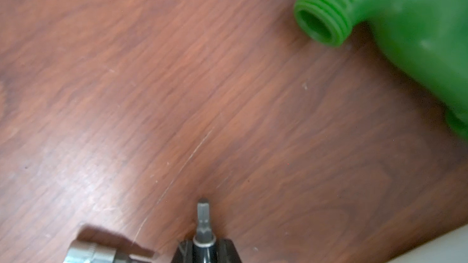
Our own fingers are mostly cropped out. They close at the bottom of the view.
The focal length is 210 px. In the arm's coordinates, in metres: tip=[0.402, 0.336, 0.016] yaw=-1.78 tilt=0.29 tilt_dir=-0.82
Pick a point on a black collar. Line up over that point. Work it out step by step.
Black collar: at (205, 262)
Spot straight below the gripper: (209, 254)
Error right in the picture ≈ -0.004 m
Error up in the picture ≈ 0.004 m
Picture right, in the arm's axes = (cos(yaw), sin(yaw)) = (cos(-1.78), sin(-1.78)) = (-0.208, -0.978)
Picture up, in the arm's axes = (-sin(yaw), cos(yaw)) = (0.978, -0.208)
Move = error right × picture right + error up × picture up = -0.004 × (-0.208, -0.978) + 0.004 × (0.978, -0.208) = (0.005, 0.003) m
Target = tip + move = (0.402, 0.336) + (0.005, 0.003) = (0.407, 0.339) m
Length of the move = √(0.005² + 0.003²) = 0.006 m
Lined up before the move (within 0.02 m)? 0.006 < 0.02, so yes
